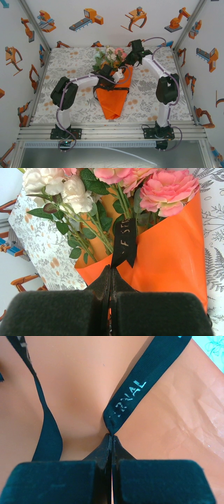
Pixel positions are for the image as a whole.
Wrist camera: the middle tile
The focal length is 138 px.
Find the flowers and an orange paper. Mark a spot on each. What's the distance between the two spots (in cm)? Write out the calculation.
Flowers: pixel (168, 189), depth ≈ 16.2 cm
Orange paper: pixel (168, 259), depth ≈ 20.9 cm
Difference across the image ≈ 8.8 cm
Depth difference = 20.9 − 16.2 = 4.7 cm
Straight-line distance = √(difference across the image² + depth difference²) = √(8.8² + 4.7²) = 10.0 cm
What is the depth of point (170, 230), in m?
0.186
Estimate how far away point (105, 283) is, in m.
0.094
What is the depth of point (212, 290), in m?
0.235
